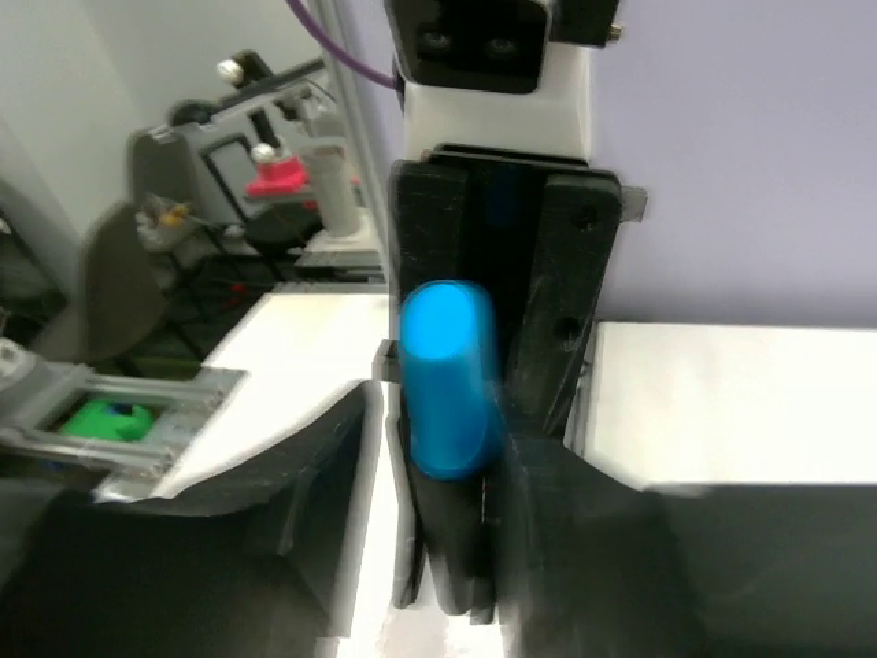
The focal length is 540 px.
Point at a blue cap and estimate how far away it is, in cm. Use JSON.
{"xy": [446, 332], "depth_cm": 10.0}
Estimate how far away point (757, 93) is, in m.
0.60
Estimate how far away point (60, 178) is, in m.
2.46
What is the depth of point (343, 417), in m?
0.12
